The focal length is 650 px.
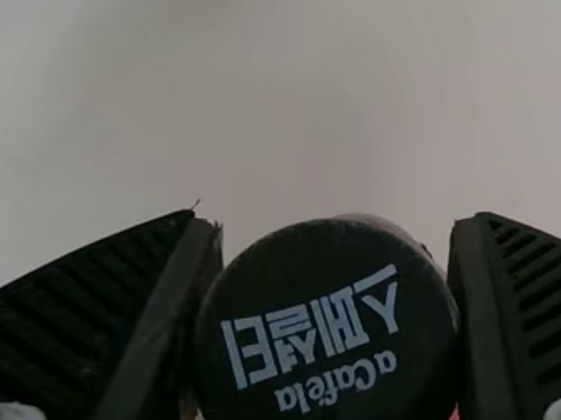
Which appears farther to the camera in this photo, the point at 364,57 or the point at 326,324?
the point at 364,57

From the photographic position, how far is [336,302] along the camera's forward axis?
99mm

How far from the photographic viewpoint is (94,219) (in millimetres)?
284

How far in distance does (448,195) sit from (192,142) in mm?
113

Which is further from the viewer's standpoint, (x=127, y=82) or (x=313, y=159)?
(x=127, y=82)

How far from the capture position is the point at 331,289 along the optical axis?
100 mm

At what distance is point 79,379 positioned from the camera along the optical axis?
0.284ft

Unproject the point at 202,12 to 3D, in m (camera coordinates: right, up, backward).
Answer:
(-0.036, 0.095, -0.315)

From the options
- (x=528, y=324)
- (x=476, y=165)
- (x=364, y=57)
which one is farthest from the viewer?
(x=364, y=57)

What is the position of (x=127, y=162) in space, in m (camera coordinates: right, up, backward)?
(-0.064, 0.021, -0.292)

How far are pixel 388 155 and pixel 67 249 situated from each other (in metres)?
0.138

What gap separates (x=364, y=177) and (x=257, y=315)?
7.24 inches

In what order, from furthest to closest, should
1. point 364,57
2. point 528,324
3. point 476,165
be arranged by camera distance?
point 364,57 > point 476,165 > point 528,324

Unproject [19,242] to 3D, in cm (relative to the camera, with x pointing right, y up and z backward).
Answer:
(-10.5, -1.3, -28.4)

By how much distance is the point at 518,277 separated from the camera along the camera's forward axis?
0.099 m

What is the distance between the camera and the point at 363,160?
0.280m

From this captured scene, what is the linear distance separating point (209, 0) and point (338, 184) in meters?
0.114

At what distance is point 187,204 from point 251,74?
67 millimetres

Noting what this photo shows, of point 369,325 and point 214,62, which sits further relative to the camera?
point 214,62

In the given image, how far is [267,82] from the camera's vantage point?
0.298m

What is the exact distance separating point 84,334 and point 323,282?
0.034 metres

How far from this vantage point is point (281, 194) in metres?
0.279

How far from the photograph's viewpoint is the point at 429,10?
0.995 feet
